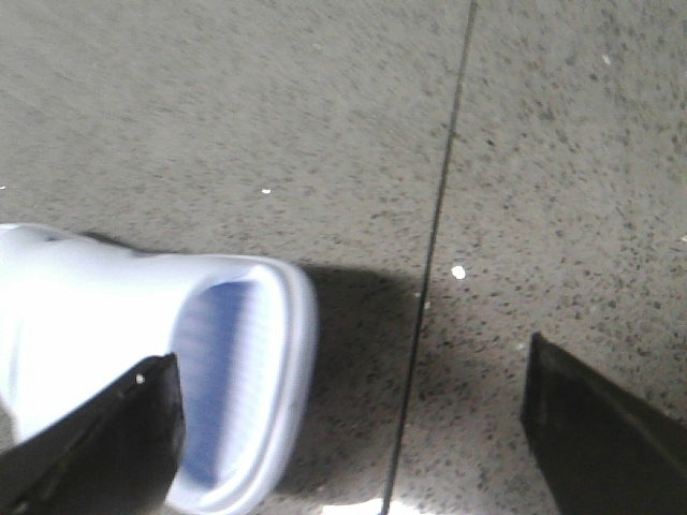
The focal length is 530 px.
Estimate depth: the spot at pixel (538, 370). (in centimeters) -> 10.7 centimeters from the camera.
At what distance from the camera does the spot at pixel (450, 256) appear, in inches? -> 9.2 inches.
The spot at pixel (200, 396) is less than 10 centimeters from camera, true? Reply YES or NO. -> NO
